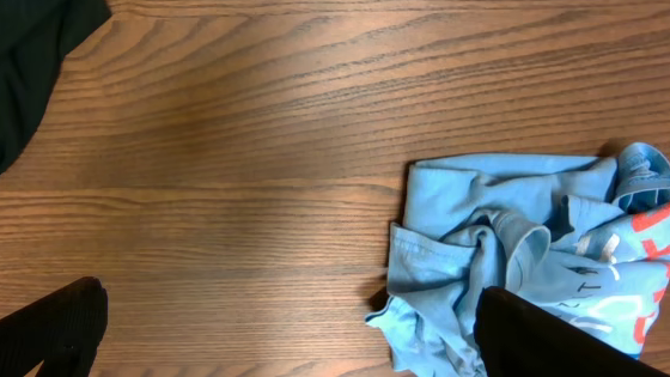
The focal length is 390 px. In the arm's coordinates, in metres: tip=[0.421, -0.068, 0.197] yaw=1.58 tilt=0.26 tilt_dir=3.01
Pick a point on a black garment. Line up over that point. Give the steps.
Black garment: at (7, 0)
Spot straight below the gripper: (283, 154)
Gap right in the picture ~ -0.177 m
Gap up in the picture ~ 0.103 m
Picture right, in the arm's axes = (cos(yaw), sin(yaw)) = (cos(1.58), sin(1.58)) = (-0.009, 1.000)
Picture up, in the arm's axes = (-sin(yaw), cos(yaw)) = (-1.000, -0.009)
Move = gap right * picture right + gap up * picture up = -0.177 * (-0.009, 1.000) + 0.103 * (-1.000, -0.009) = (-0.101, -0.178) m
Goal = tip + move = (0.421, -0.068) + (-0.101, -0.178) = (0.320, -0.246) m
Distance to move = sqrt((-0.101)**2 + (-0.178)**2) = 0.205 m
Lined up already (within 0.02 m)? 0.205 >= 0.02, so no
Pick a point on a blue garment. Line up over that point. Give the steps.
Blue garment: at (589, 259)
Spot straight below the gripper: (283, 154)
Gap right in the picture ~ 0.209 m
Gap up in the picture ~ -0.062 m
Picture right, in the arm's axes = (cos(yaw), sin(yaw)) = (cos(1.58), sin(1.58)) = (-0.009, 1.000)
Picture up, in the arm's axes = (-sin(yaw), cos(yaw)) = (-1.000, -0.009)
Move = gap right * picture right + gap up * picture up = 0.209 * (-0.009, 1.000) + (-0.062) * (-1.000, -0.009) = (0.060, 0.210) m
Goal = tip + move = (0.421, -0.068) + (0.060, 0.210) = (0.481, 0.142) m
Distance to move = sqrt(0.060**2 + 0.210**2) = 0.218 m
Lined up already (within 0.02 m)? 0.218 >= 0.02, so no
